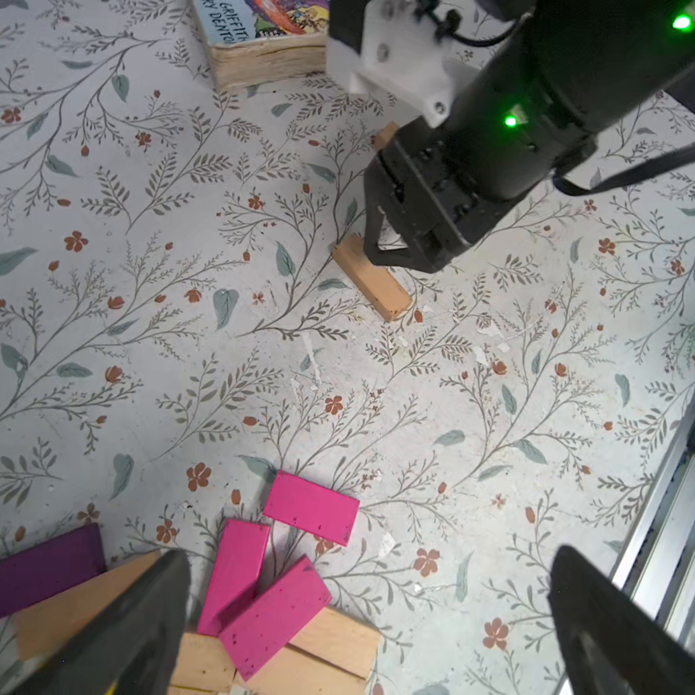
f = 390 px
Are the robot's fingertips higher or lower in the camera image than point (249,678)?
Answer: higher
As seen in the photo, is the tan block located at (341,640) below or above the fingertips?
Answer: below
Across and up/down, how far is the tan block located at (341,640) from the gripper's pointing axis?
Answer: 1.5cm to the left; 17.0cm down
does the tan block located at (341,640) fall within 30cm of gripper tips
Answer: yep
